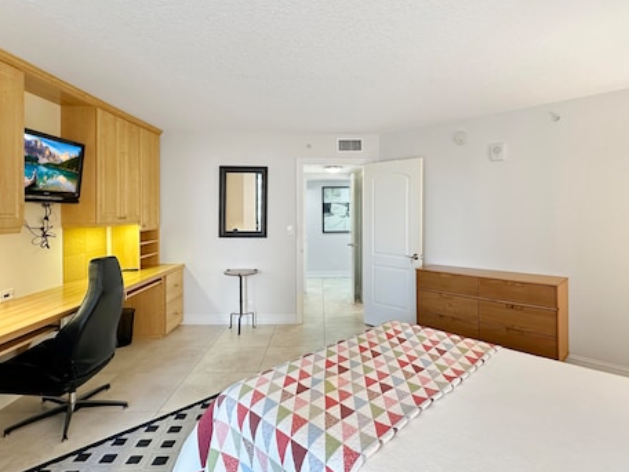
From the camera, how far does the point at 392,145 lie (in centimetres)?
447

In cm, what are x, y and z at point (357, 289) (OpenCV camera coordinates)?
(75, 87, 606)

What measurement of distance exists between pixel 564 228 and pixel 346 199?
201 inches

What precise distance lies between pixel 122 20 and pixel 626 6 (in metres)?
2.58

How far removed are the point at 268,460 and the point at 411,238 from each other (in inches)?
124

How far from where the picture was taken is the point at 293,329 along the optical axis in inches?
180

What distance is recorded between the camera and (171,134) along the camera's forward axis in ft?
15.2

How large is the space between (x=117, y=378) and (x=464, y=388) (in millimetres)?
2882

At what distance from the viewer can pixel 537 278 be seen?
10.8ft

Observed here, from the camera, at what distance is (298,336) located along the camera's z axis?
432cm

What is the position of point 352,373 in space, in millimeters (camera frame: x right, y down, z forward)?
(202, 696, 1881)

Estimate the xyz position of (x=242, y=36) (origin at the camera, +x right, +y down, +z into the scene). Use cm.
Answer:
(-41, -115, 209)

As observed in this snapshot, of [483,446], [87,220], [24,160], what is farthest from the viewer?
[87,220]

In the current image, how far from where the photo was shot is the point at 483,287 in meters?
3.40

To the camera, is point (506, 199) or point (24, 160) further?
point (506, 199)

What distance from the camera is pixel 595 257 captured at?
3.08 meters

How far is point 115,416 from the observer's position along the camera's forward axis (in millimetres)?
2692

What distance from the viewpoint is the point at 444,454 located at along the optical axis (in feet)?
4.14

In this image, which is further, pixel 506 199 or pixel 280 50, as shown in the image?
pixel 506 199

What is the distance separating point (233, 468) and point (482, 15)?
2449 millimetres

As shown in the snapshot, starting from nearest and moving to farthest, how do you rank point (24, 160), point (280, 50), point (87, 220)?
point (280, 50)
point (24, 160)
point (87, 220)

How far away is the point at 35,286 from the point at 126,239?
117cm

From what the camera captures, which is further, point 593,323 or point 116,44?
point 593,323
